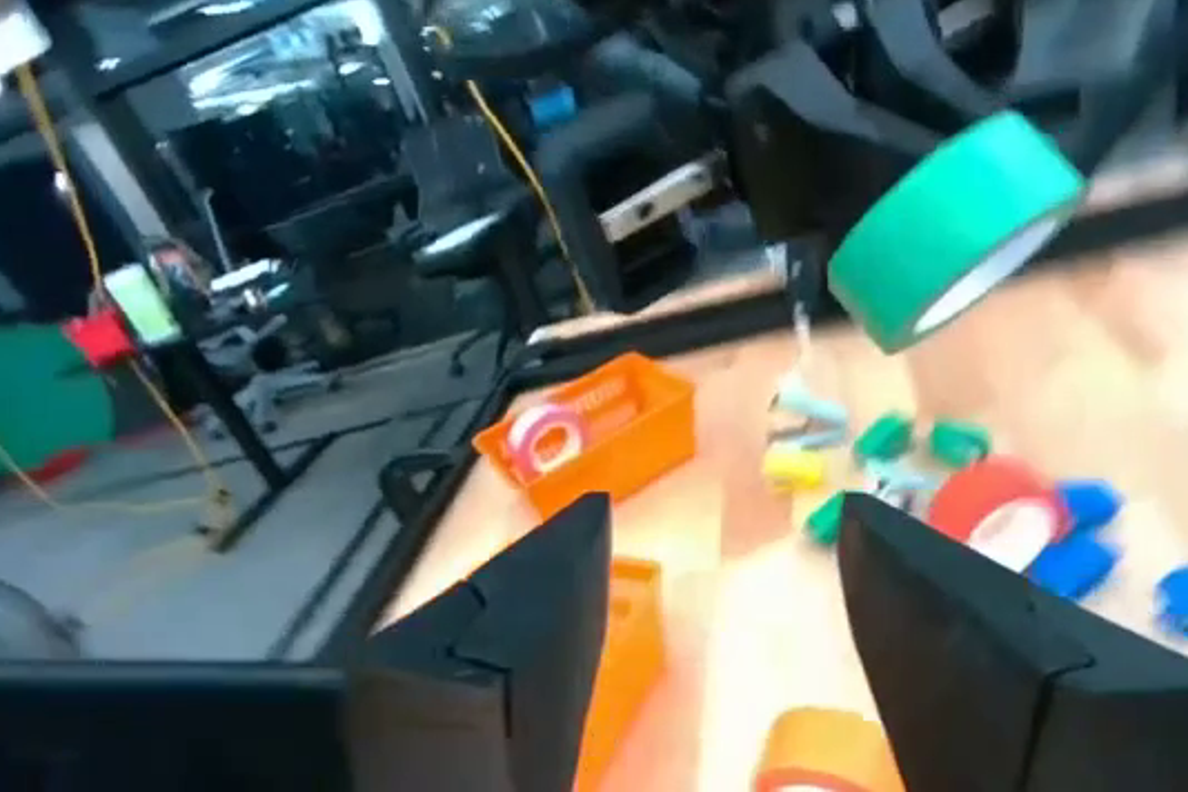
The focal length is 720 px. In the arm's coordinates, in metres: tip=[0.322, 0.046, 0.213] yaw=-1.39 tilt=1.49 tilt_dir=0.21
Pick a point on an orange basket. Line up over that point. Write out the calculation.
Orange basket: pixel (628, 457)
Where the gripper would land: below the picture
Gap right in the picture ≈ -0.091 m
Gap up in the picture ≈ 0.361 m
Picture right, in the arm's axes = (cos(yaw), sin(yaw)) = (cos(-1.39), sin(-1.39)) = (0.180, -0.984)
Picture up, in the arm's axes = (-sin(yaw), cos(yaw)) = (0.984, 0.180)
Move = gap right * picture right + gap up * picture up = -0.091 * (0.180, -0.984) + 0.361 * (0.984, 0.180) = (0.339, 0.155) m
Target = tip + move = (0.322, 0.046) + (0.339, 0.155) = (0.661, 0.201) m
Distance to move = sqrt(0.339^2 + 0.155^2) = 0.373 m
Lined up before moving (within 0.02 m)? 0.373 >= 0.02, so no
